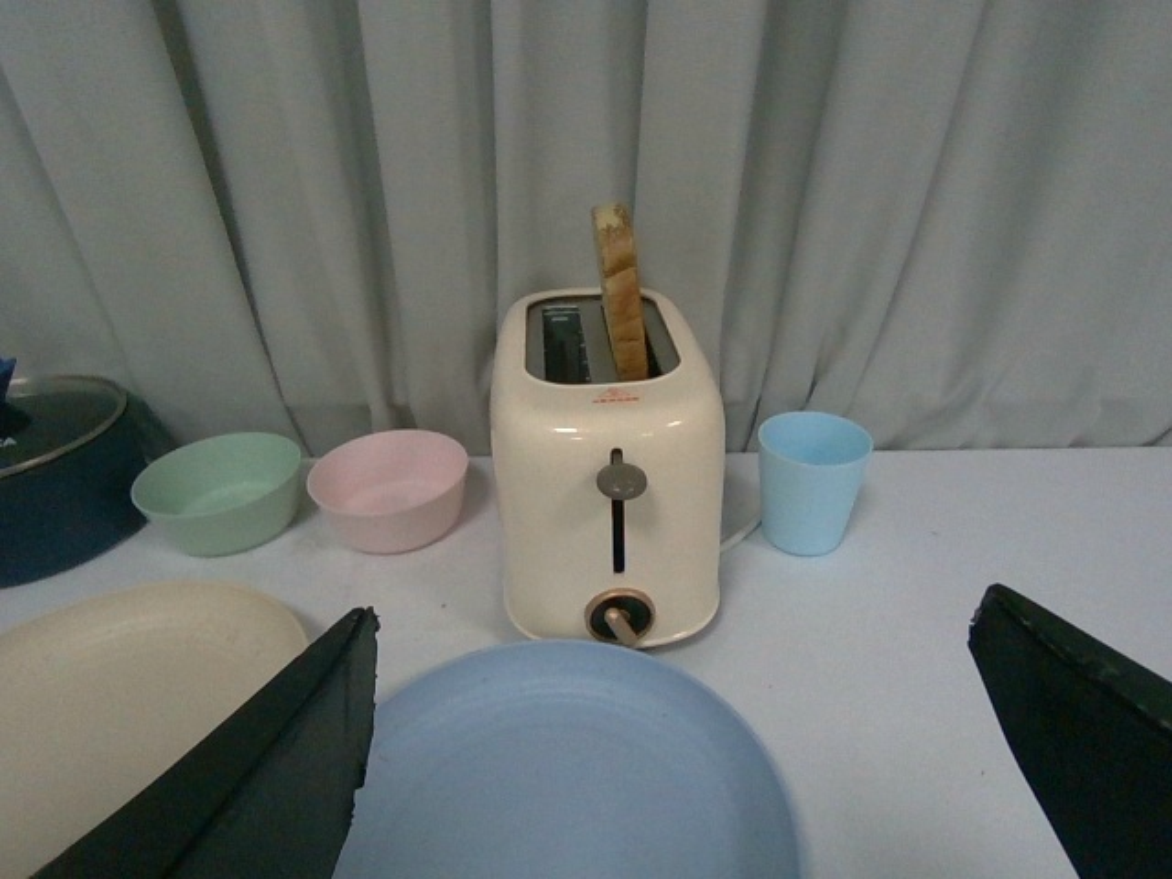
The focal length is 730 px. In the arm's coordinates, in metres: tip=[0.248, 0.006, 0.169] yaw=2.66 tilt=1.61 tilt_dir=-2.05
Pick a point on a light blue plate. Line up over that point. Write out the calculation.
Light blue plate: at (570, 768)
Spot straight below the gripper: below the image
Offset right in the image ≈ -0.024 m
Offset up in the image ≈ 0.169 m
Image right, in the arm's axes = (cos(yaw), sin(yaw)) = (cos(2.66), sin(2.66)) = (-0.886, 0.463)
Image up, in the arm's axes = (-sin(yaw), cos(yaw)) = (-0.463, -0.886)
Move = offset right × image right + offset up × image up = -0.024 × (-0.886, 0.463) + 0.169 × (-0.463, -0.886) = (-0.057, -0.161) m
Target = tip + move = (0.248, 0.006) + (-0.057, -0.161) = (0.191, -0.155) m
Distance to move = √((-0.057)² + (-0.161)²) = 0.171 m
Lined up to begin with (within 0.02 m)? 0.171 ≥ 0.02, so no
